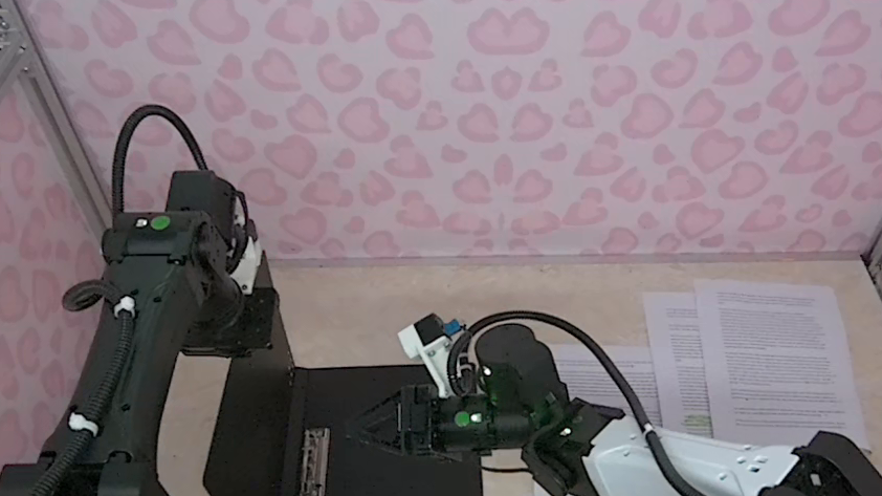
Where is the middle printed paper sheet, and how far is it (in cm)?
(683, 388), 107.9 cm
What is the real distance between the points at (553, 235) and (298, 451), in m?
0.516
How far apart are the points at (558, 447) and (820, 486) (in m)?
0.214
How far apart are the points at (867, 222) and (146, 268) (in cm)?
108.5
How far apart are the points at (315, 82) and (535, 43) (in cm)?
29.0
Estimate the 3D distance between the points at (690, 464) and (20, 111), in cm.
90.3
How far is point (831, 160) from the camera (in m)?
1.133
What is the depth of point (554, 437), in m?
0.705
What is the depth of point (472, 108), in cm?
106.0
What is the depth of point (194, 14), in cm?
94.9
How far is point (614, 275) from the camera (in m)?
1.216
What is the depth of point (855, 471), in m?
0.536
